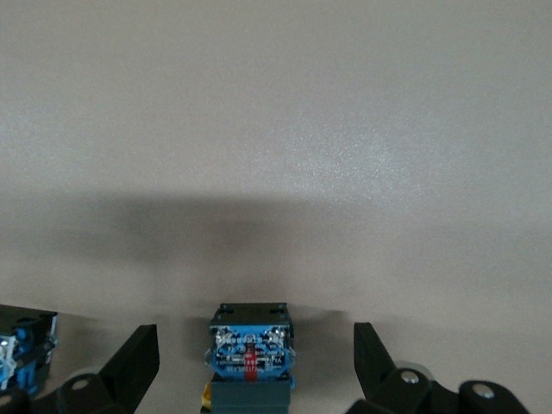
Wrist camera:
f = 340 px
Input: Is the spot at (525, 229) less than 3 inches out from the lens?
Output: No.
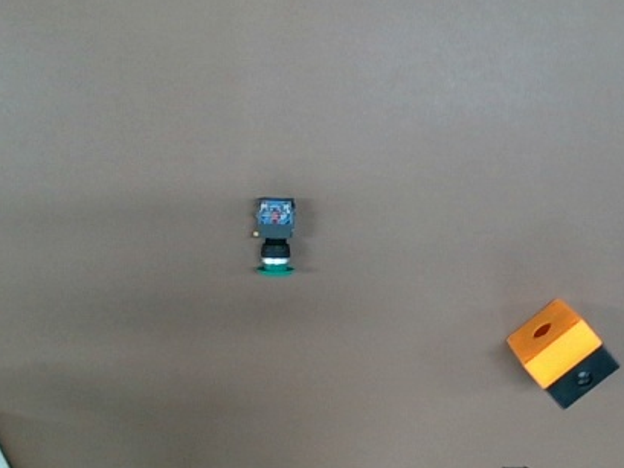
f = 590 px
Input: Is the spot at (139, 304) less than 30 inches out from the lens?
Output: Yes.
